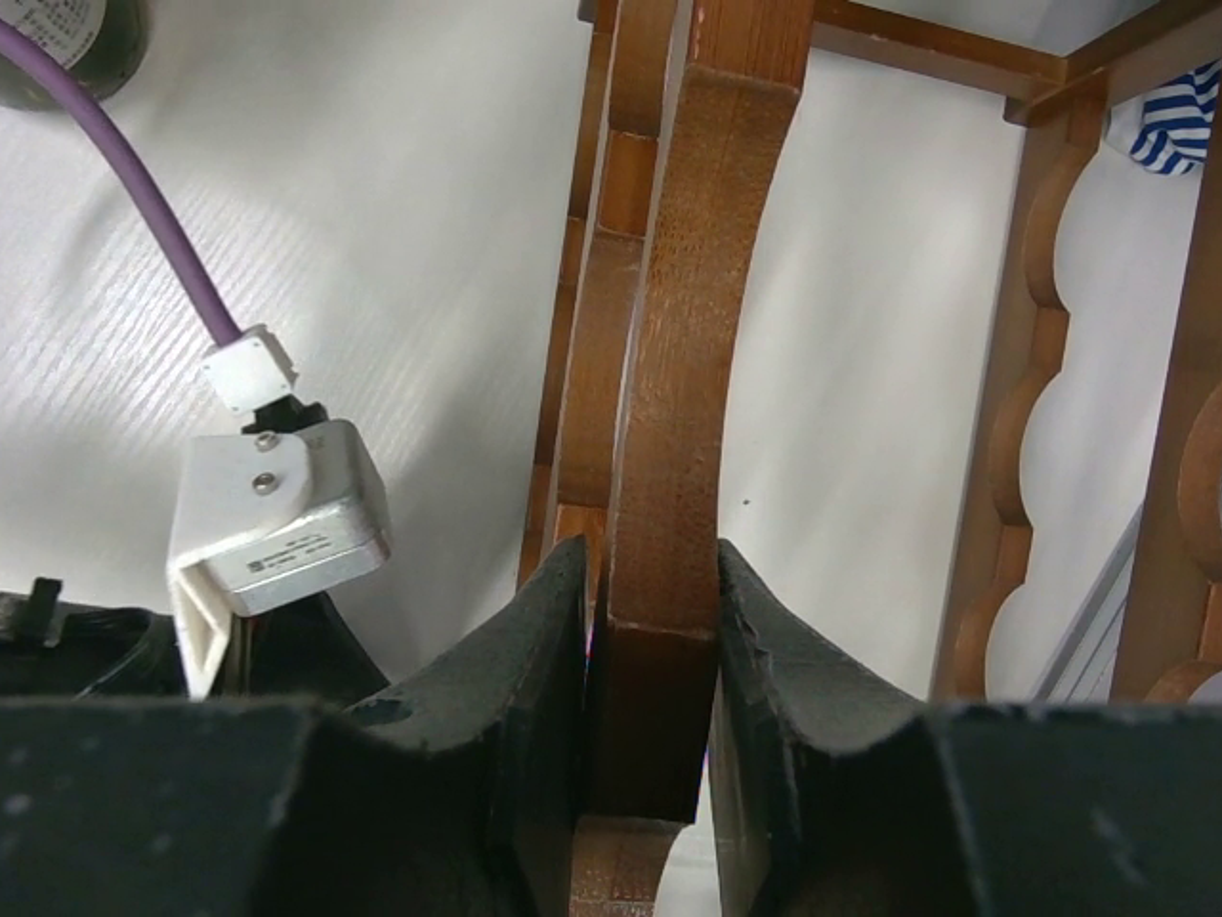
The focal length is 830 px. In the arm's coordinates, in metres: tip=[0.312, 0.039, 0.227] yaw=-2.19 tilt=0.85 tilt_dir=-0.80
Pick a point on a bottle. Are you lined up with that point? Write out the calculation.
Bottle: pixel (104, 56)
Spot straight below the gripper: (645, 554)
Gap right in the picture ≈ -0.163 m
Gap up in the picture ≈ 0.155 m
Picture right, in the arm's axes = (cos(yaw), sin(yaw)) = (cos(-2.19), sin(-2.19)) = (-0.580, -0.814)
Picture up, in the arm's axes = (-sin(yaw), cos(yaw)) = (0.814, -0.580)
Move = gap right × picture right + gap up × picture up = -0.163 × (-0.580, -0.814) + 0.155 × (0.814, -0.580) = (0.221, 0.043) m
New position = tip + move = (0.312, 0.039) + (0.221, 0.043) = (0.533, 0.082) m
Distance to move = √(0.221² + 0.043²) = 0.225 m
Lined up (within 0.02 m)? 0.225 ≥ 0.02, so no
